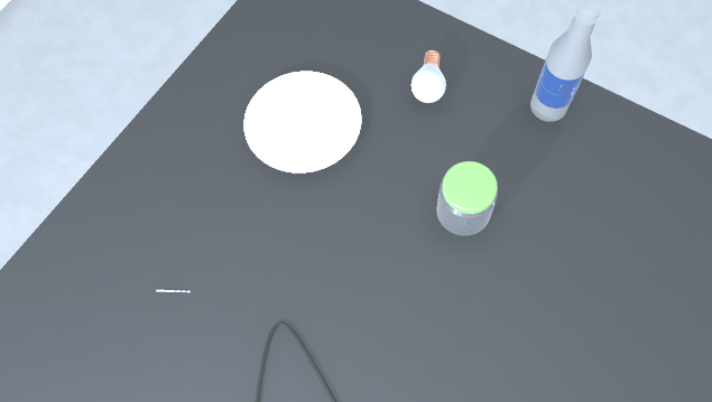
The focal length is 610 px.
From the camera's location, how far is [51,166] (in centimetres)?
168.9

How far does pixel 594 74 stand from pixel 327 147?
42.11 inches

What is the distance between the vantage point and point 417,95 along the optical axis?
965 millimetres

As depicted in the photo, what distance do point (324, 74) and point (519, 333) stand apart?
51.2 cm

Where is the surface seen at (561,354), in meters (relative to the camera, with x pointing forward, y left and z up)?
(0.818, -0.284, -0.213)

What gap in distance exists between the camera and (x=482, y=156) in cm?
94.9

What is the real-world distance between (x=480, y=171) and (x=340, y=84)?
297mm

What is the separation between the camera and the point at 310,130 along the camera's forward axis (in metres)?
0.982

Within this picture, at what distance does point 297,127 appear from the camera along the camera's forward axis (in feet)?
3.234

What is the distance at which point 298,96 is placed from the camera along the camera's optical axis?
3.307 ft

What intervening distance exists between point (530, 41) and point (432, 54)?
0.895 meters

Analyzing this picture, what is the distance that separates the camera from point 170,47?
1824mm

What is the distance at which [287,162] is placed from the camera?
0.951 metres

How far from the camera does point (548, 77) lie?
87.9 centimetres

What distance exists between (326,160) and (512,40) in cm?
104.3

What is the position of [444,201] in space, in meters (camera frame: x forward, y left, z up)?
(0.836, -0.123, 0.000)

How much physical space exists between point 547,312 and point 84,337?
65.3 cm

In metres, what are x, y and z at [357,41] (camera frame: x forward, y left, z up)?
(1.051, -0.002, 0.272)
